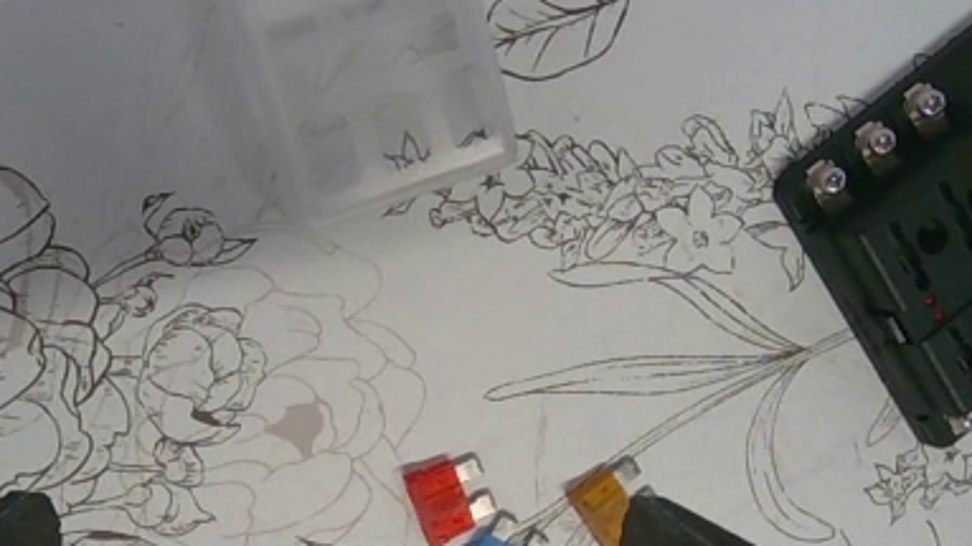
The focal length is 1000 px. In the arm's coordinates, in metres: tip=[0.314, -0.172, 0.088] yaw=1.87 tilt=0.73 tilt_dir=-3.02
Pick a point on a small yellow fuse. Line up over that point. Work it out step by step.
Small yellow fuse: pixel (602, 499)
Spot straight below the gripper: (263, 415)
Gap right in the picture ≈ 0.083 m
Gap up in the picture ≈ -0.023 m
Picture right, in the arm's axes = (cos(yaw), sin(yaw)) = (cos(1.87), sin(1.87)) = (-0.295, 0.956)
Picture up, in the arm's axes = (-sin(yaw), cos(yaw)) = (-0.956, -0.295)
Move = gap right · picture right + gap up · picture up = 0.083 · (-0.295, 0.956) + (-0.023) · (-0.956, -0.295) = (-0.002, 0.086) m
Target = tip + move = (0.314, -0.172) + (-0.002, 0.086) = (0.312, -0.086) m
Distance to move = √((-0.002)² + 0.086²) = 0.086 m
Lined up before the move (within 0.02 m)? 0.086 ≥ 0.02, so no
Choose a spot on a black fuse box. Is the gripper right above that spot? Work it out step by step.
Black fuse box: pixel (968, 265)
Spot straight below the gripper: (263, 415)
Gap right in the picture ≈ 0.163 m
Gap up in the picture ≈ 0.034 m
Picture right, in the arm's axes = (cos(yaw), sin(yaw)) = (cos(1.87), sin(1.87)) = (-0.295, 0.956)
Picture up, in the arm's axes = (-sin(yaw), cos(yaw)) = (-0.956, -0.295)
Move = gap right · picture right + gap up · picture up = 0.163 · (-0.295, 0.956) + 0.034 · (-0.956, -0.295) = (-0.081, 0.146) m
Target = tip + move = (0.314, -0.172) + (-0.081, 0.146) = (0.233, -0.026) m
Distance to move = √((-0.081)² + 0.146²) = 0.167 m
Lined up (within 0.02 m)? 0.167 ≥ 0.02, so no
